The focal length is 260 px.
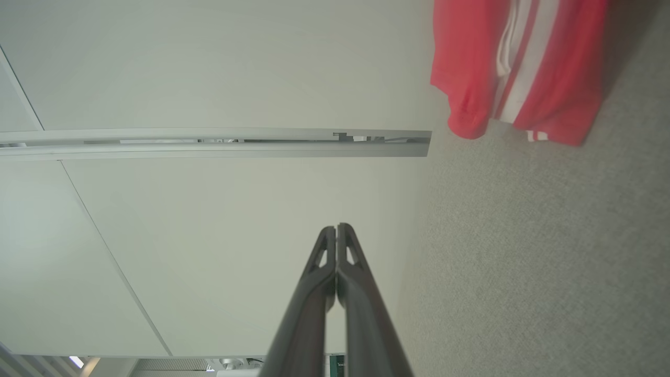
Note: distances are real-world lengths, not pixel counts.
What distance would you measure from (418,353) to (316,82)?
1.882 feet

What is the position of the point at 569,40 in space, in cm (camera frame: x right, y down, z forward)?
(11.5, -8.3, 12.1)

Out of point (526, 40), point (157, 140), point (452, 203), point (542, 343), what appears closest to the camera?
point (526, 40)

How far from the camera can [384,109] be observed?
0.620 metres

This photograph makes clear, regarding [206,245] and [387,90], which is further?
[206,245]

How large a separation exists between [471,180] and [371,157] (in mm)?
443

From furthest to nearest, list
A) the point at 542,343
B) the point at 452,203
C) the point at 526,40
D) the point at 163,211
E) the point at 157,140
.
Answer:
the point at 163,211 → the point at 157,140 → the point at 452,203 → the point at 542,343 → the point at 526,40

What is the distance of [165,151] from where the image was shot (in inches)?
26.70

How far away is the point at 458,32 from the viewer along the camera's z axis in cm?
18.8

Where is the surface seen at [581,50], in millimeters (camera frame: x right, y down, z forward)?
(120, -77, 119)

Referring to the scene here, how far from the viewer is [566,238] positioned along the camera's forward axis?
152 millimetres

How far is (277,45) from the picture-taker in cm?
55.8

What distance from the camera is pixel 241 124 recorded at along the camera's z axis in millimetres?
645

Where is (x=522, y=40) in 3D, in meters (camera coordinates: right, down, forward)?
(0.098, -0.089, 0.131)

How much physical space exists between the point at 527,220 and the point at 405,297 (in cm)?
33.1

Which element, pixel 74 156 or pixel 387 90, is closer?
pixel 387 90

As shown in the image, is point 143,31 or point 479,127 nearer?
point 479,127

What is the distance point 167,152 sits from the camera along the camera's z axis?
679mm

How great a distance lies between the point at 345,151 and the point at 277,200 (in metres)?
0.241

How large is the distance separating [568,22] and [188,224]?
0.878m

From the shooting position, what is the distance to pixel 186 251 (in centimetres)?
82.7

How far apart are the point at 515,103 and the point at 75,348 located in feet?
5.443

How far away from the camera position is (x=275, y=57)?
570 millimetres
